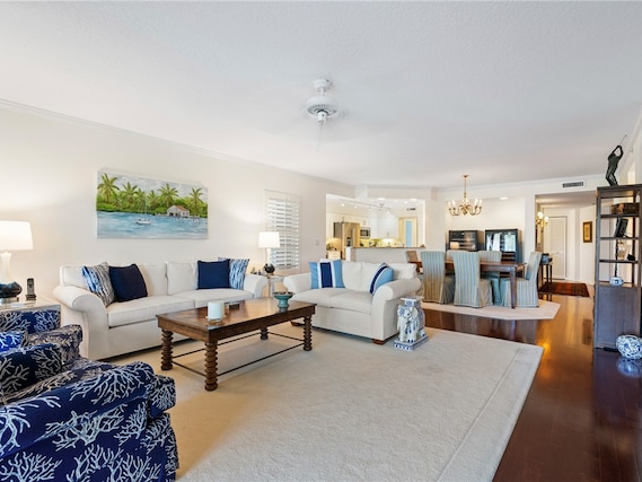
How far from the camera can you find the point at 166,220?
4731 millimetres

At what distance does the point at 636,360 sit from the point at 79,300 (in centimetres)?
528

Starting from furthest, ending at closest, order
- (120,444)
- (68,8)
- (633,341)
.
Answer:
(633,341) → (68,8) → (120,444)

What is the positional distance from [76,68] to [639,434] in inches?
183

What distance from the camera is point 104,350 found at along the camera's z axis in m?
3.28

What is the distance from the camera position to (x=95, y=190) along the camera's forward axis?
4.12 m

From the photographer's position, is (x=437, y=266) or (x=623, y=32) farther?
(x=437, y=266)

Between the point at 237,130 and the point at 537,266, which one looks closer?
the point at 237,130

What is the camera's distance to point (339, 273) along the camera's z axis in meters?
4.82

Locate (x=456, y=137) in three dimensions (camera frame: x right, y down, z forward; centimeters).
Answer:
(173, -132, 427)

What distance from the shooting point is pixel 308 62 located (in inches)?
99.2

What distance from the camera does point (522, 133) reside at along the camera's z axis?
4.07 meters

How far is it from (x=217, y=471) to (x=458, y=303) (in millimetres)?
5175

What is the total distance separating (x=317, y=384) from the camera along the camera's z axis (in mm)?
2771

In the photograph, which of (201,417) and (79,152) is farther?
(79,152)

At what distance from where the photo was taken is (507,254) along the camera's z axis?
8431mm

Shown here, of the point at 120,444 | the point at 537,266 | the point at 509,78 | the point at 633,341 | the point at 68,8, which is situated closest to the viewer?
the point at 120,444

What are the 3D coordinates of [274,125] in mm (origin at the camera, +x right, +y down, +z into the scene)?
(-521, -1316, 3939)

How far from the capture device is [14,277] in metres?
3.57

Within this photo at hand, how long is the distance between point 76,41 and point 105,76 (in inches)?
19.9

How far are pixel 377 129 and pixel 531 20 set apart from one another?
210 cm

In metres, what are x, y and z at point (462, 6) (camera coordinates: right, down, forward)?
(0.79, -1.31, 1.88)

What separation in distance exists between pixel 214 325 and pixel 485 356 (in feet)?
8.66
